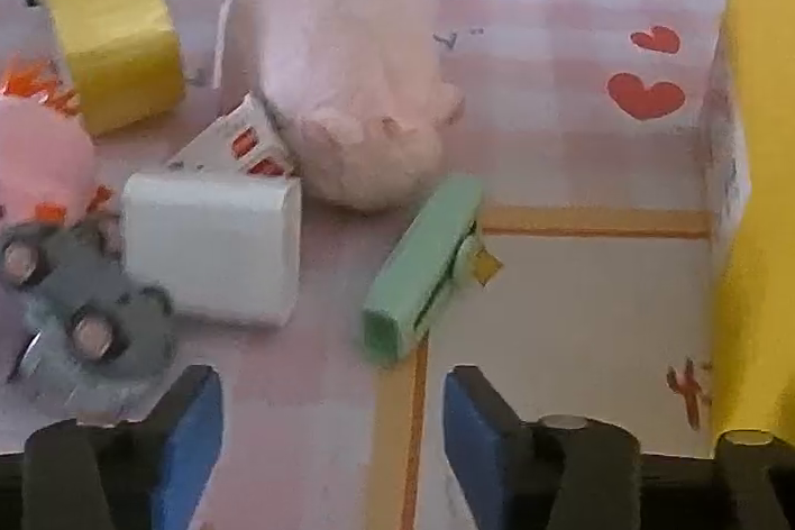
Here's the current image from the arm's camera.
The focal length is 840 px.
Which of the white charger block at pixel [203, 237] or the yellow tape roll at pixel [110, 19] has the larger y coordinate if y increases upward in the image? The yellow tape roll.
To slide the yellow tape roll toward the centre of the photo, which side of it should I push, left or right? Left.
Compared with the white charger block at pixel [203, 237], which side edge of the frame is the pink chick toy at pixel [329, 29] closer to, left or right? Right.
If the arm adds an item to the left end of the row formed by the yellow tape roll and the pink chick toy, which one does it go next to, the yellow tape roll or the pink chick toy? The yellow tape roll.
